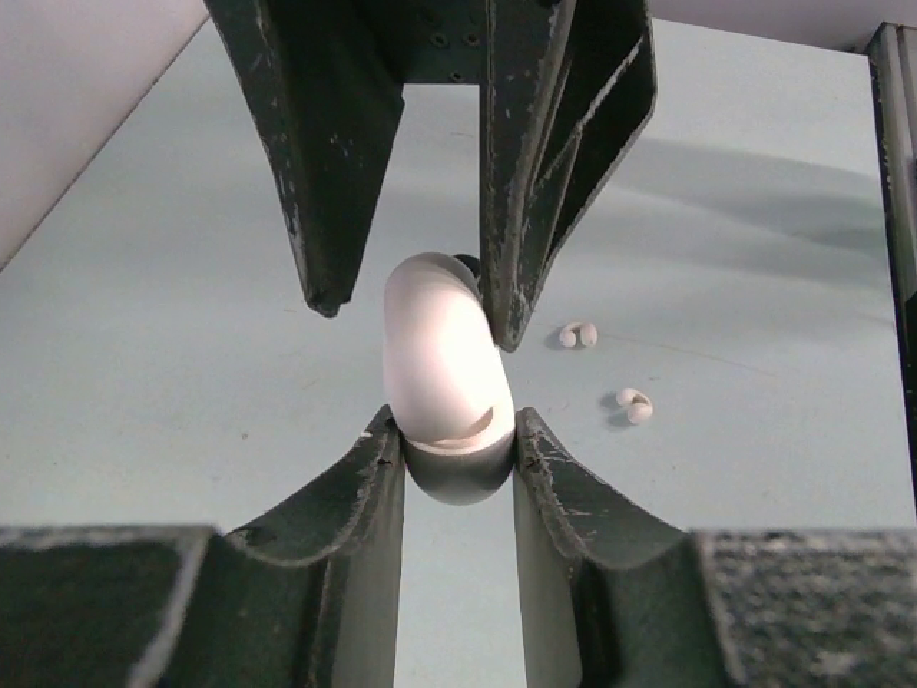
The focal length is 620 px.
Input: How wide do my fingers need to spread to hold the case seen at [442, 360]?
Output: Approximately 2.5 cm.
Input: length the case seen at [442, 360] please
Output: Approximately 5.8 cm.
